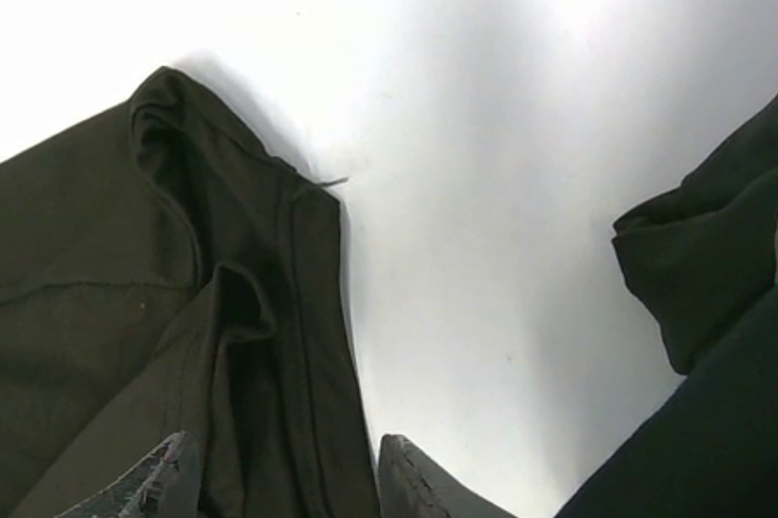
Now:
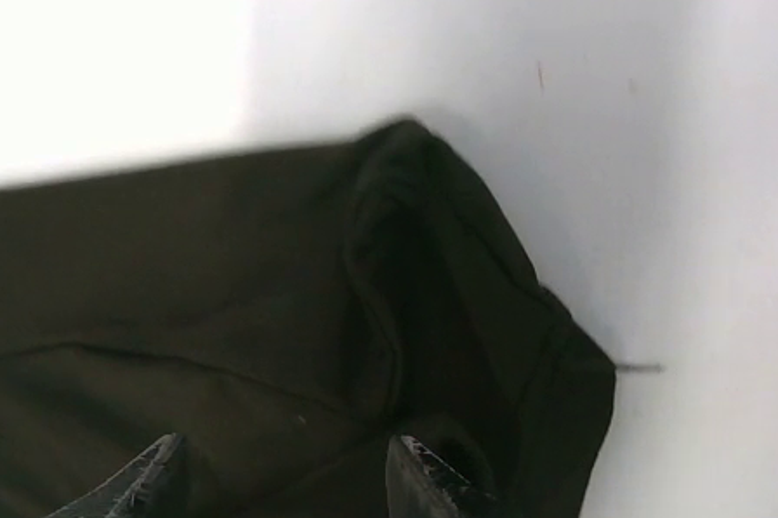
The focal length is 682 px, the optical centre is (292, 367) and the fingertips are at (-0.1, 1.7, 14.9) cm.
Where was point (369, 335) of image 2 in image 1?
[171, 224]
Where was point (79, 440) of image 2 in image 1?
out of view
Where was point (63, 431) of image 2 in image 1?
out of view
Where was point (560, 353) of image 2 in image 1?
[293, 198]
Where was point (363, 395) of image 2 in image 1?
[178, 268]
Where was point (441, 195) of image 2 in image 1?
[189, 109]
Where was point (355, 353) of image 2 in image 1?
[166, 241]
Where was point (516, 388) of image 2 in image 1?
[270, 230]
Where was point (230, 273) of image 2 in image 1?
[72, 216]
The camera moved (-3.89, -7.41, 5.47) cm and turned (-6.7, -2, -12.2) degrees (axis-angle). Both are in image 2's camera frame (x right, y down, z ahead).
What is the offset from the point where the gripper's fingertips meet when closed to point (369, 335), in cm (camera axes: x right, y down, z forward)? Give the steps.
In image 1: (171, 224)
Lens distortion: small
Without the rotation = (171, 224) rotated by (6.7, 2, 12.2) degrees = (234, 119)
Disparity in y = 119 - 335 = -216 px
Pixels from centre = 119 - 367 = -248 px
Depth = (focal length · move down - pixels from centre · move ahead) / disparity = (682 · (-7.41) - (-248) · 5.47) / (-216) = (-5053.62 - (-1356.56)) / (-216) = -3697.06 / (-216) = 17.1 cm
Right of the camera = (x - centre x) · depth / focal length = (369 - 292) · 17.1 / 682 = 1.9 cm
Down from the camera = (y - centre y) · depth / focal length = (335 - 367) · 17.1 / 682 = -0.8 cm
From the fingertips = (right, down, depth) - fingertips = (1.9, -0.8, 17.1) - (-0.1, 1.7, 14.9) = (2.0, -2.5, 2.2) cm
Is that point where the fingertips would close? no
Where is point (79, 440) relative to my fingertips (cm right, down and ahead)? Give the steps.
In image 1: out of view, so can't triangulate
Depth by eye ≈ 23.1 cm
Right of the camera = (x - centre x) · depth / focal length = (79 - 292) · 23.1 / 682 = -7.2 cm
Down from the camera = (y - centre y) · depth / focal length = (440 - 367) · 23.1 / 682 = 2.5 cm
From the fingertips = (right, down, depth) - fingertips = (-7.2, 2.5, 23.1) - (-0.1, 1.7, 14.9) = (-7.1, 0.8, 8.2) cm
Is that point where the fingertips would close? no
